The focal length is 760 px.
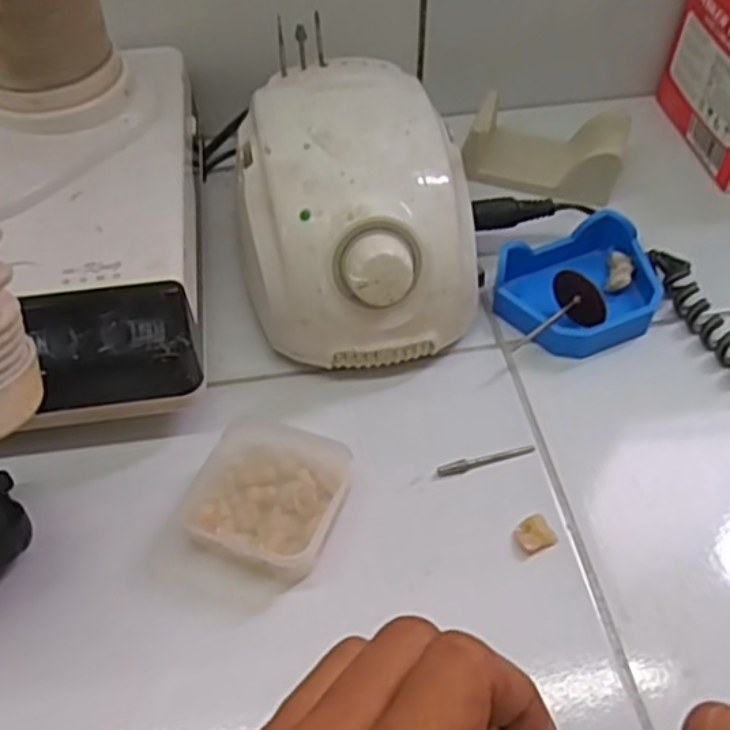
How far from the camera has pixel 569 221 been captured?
1.293 ft

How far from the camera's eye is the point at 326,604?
0.933 feet

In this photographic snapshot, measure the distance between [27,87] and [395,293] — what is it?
0.609 feet

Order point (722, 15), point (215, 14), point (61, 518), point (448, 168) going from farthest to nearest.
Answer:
1. point (215, 14)
2. point (722, 15)
3. point (448, 168)
4. point (61, 518)

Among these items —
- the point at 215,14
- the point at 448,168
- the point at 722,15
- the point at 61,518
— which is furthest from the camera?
the point at 215,14

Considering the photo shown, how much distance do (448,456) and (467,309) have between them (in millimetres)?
68

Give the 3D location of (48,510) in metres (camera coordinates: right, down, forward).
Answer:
(-0.125, 0.057, 0.301)

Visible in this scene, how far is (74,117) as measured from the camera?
347 millimetres

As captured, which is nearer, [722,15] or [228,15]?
[722,15]

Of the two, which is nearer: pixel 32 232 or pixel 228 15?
pixel 32 232

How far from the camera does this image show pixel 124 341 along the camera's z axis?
0.973 ft

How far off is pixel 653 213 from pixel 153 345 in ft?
0.950

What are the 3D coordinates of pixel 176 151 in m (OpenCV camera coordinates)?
(-0.089, -0.101, 0.360)

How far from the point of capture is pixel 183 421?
1.100 ft

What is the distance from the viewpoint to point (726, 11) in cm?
41.2

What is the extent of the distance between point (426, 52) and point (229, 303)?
199mm

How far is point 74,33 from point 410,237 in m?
0.174

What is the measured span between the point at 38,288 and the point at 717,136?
1.205 ft

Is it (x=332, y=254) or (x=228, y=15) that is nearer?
(x=332, y=254)

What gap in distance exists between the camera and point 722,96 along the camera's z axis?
42.3cm

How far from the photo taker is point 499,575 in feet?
0.964

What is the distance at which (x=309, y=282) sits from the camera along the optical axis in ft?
1.066

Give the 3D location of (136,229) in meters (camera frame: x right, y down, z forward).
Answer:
(-0.096, -0.057, 0.321)
